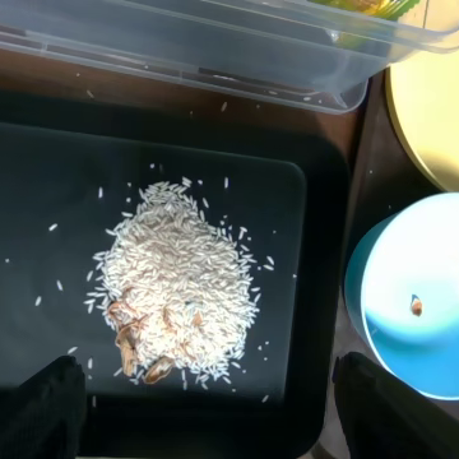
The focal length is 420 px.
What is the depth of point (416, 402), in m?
0.065
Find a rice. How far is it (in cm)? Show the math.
Pixel: (175, 265)
Endpoints: (118, 225), (231, 358)
Span in pixels = sqrt((231 - 118)^2 + (358 - 225)^2) = 175 px
Physical span ≈ 11.1 cm
Depth = focal length * physical span / span in pixels = 420 * 11.1 / 175 = 26.6 cm
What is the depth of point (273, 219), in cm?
27.0
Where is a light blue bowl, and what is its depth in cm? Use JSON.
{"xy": [450, 254], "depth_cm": 27.8}
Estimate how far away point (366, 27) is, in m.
0.173
